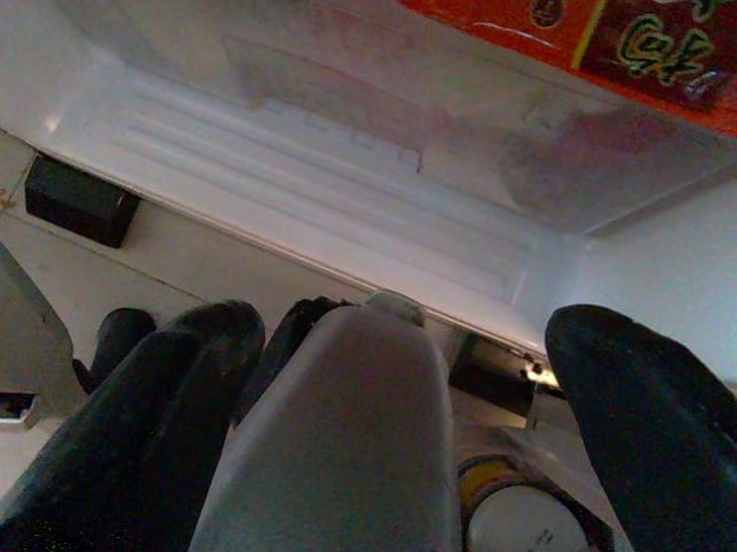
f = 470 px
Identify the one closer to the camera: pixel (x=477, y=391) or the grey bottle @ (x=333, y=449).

The grey bottle @ (x=333, y=449)

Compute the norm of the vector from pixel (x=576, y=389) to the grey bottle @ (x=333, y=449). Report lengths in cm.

About 5.5 cm

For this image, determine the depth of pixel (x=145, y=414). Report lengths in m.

About 0.062 m

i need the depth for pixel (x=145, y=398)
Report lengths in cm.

About 6.4 cm

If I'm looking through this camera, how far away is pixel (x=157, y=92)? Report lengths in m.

About 0.474 m

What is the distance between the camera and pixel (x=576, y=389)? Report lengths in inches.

About 3.5 in

